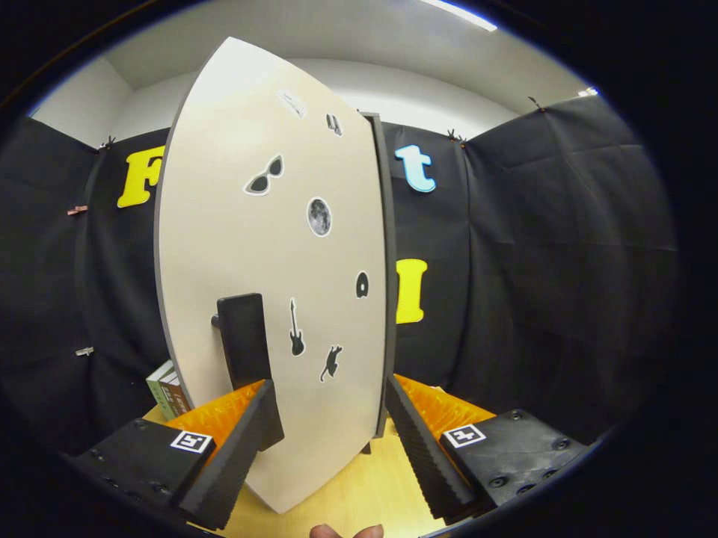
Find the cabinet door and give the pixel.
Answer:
[269,247]

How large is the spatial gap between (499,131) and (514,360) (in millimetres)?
1270

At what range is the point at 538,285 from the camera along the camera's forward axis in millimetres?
831

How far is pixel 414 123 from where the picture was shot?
45.29 inches

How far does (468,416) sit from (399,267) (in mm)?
1045

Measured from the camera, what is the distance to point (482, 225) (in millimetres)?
1160

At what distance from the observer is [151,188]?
0.671 meters

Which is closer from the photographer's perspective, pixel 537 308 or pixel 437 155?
pixel 537 308

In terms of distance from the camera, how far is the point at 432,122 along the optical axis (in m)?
1.181

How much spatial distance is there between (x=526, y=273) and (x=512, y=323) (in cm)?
26.8

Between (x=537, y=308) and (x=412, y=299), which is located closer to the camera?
(x=537, y=308)

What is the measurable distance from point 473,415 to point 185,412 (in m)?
0.583

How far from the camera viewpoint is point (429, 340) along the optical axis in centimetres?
118.3

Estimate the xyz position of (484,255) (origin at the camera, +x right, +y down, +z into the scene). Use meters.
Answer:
(0.655, -0.087, 1.160)

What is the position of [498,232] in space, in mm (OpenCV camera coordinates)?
(696, -209, 1066)

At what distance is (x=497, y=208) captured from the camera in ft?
3.476

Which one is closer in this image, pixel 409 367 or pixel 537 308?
pixel 537 308

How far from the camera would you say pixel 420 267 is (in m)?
1.146
